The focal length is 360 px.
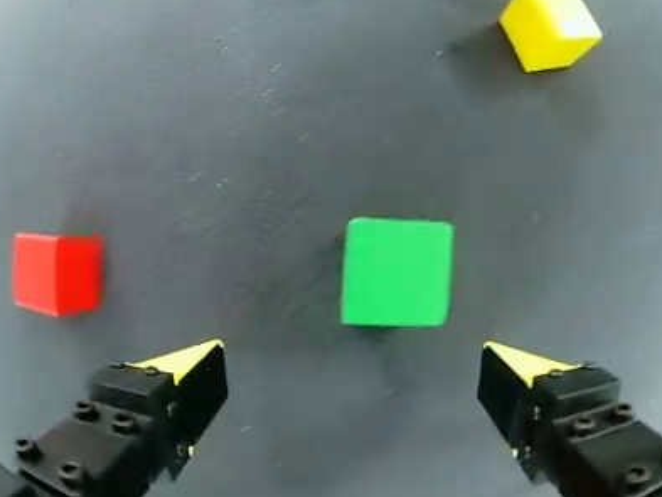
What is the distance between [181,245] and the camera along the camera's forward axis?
0.431 feet

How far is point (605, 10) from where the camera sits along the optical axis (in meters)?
0.125

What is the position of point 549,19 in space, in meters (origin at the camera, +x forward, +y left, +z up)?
(0.098, -0.085, 0.089)

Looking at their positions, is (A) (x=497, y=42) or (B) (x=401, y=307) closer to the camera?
(B) (x=401, y=307)

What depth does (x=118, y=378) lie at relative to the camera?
68 mm

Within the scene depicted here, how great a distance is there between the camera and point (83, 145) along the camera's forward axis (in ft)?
0.441

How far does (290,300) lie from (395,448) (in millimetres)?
74

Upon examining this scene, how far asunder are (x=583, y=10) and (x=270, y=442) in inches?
8.85

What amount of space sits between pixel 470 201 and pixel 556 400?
85mm

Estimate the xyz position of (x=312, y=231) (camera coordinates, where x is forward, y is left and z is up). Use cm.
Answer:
(13.0, 0.7, 0.6)

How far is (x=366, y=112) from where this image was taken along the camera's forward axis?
0.130m

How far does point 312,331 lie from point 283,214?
4.4cm

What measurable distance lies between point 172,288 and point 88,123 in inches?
3.64

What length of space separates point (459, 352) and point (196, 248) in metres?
0.109

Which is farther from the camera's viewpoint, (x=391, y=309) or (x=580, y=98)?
(x=580, y=98)

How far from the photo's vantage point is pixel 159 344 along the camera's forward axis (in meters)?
0.131

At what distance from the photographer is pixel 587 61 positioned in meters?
0.126

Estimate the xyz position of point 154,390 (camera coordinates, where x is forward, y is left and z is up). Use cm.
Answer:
(6.7, 3.9, -3.2)

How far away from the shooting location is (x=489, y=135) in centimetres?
12.8

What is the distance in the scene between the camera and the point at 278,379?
5.07 inches
